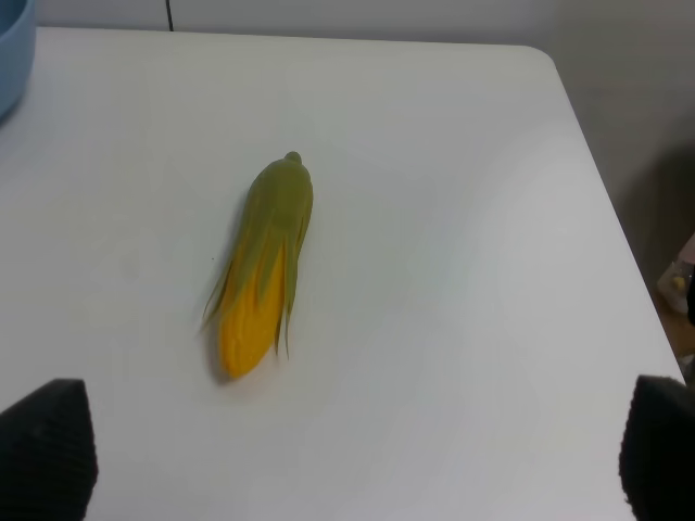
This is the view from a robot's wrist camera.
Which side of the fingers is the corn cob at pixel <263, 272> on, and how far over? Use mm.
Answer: Left by 55 mm
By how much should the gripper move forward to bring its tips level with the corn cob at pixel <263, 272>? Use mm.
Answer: 283 mm
